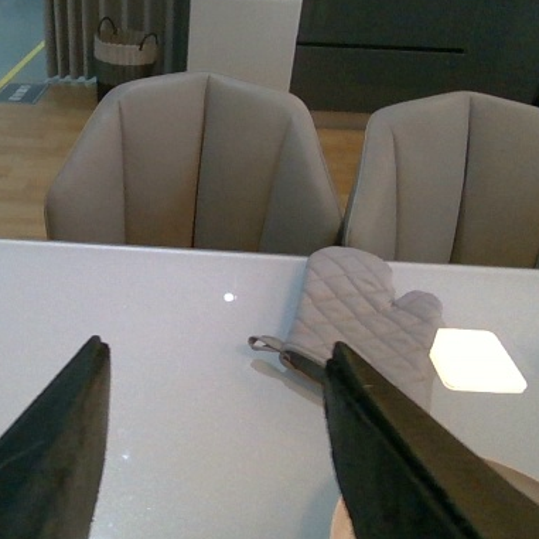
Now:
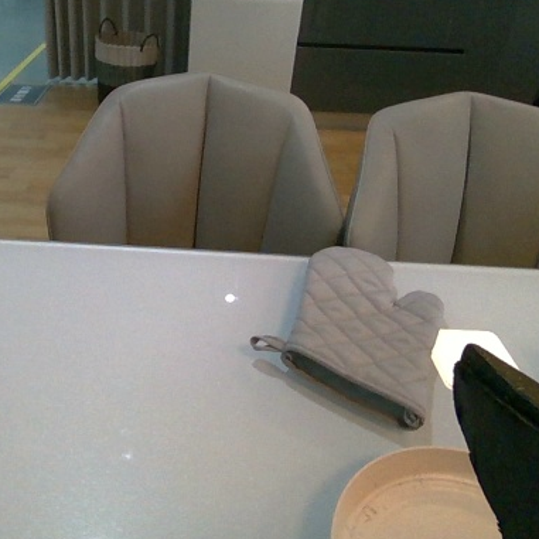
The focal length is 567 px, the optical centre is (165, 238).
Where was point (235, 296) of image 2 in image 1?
[234, 295]
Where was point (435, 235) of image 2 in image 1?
[433, 235]
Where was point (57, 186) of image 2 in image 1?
[55, 185]
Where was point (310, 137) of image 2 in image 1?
[308, 137]
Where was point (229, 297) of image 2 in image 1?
[228, 297]
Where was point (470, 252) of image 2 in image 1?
[468, 252]
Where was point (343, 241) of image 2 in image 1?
[341, 240]
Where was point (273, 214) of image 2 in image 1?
[272, 213]
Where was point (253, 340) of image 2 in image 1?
[251, 340]
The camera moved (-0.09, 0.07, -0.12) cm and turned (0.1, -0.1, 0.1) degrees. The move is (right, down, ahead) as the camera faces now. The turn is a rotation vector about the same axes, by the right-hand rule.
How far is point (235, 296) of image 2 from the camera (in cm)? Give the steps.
In image 1: (234, 295)
Lens distortion: small
Corrected for the turn = (234, 295) rotated by (-0.1, 0.1, -0.1) degrees = (235, 296)
Shift in x = 235 − 235 = 0 px, too small to triangulate
Estimated depth ≈ 69.2 cm
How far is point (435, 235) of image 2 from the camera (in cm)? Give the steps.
In image 1: (433, 235)
Lens distortion: small
Corrected for the turn = (433, 235) rotated by (-0.1, 0.1, -0.1) degrees = (434, 236)
Shift in x = 434 − 435 = -1 px, too small to triangulate
Estimated depth ≈ 89.7 cm
